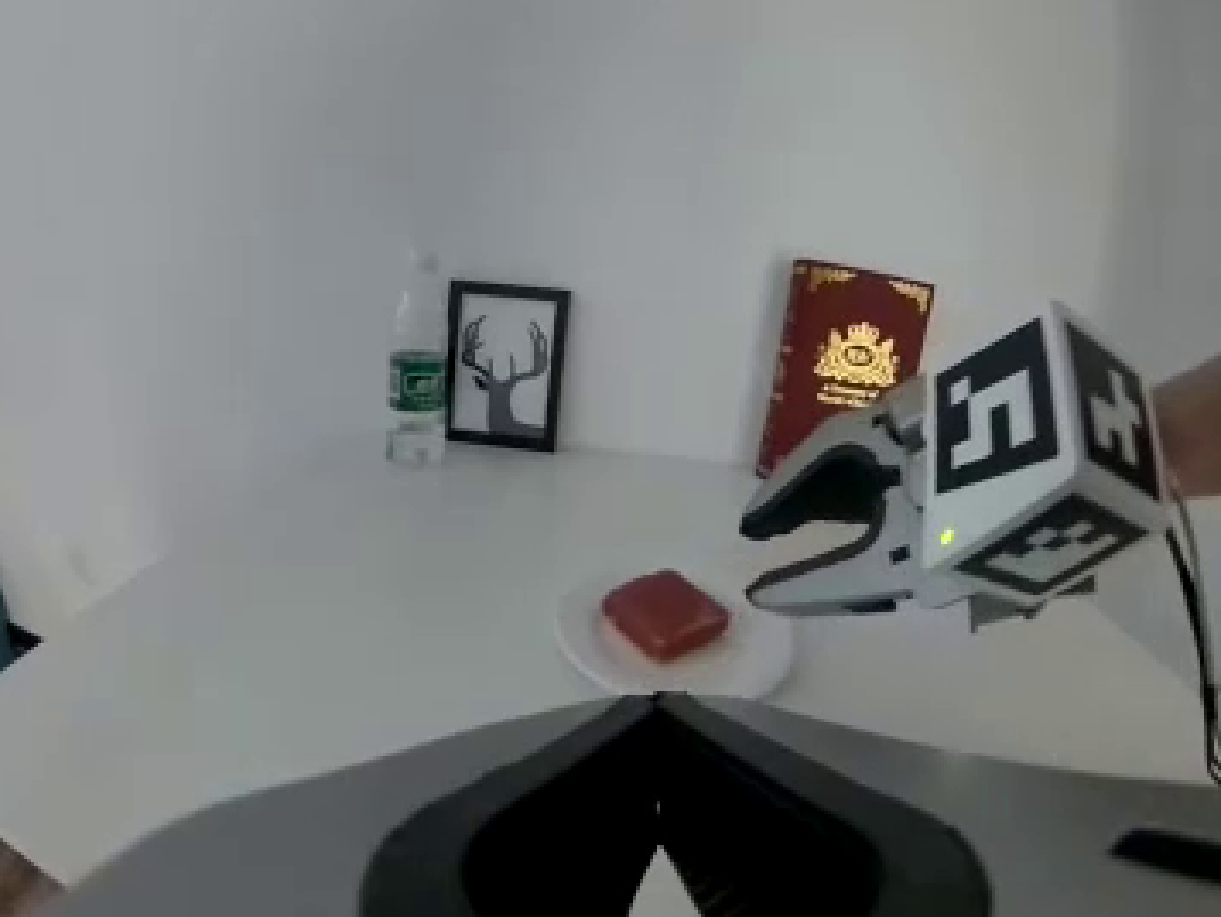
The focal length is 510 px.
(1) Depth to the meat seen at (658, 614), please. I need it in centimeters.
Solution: Estimated at 32 cm.
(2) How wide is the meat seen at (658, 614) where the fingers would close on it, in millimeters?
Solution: Just about 67 mm.
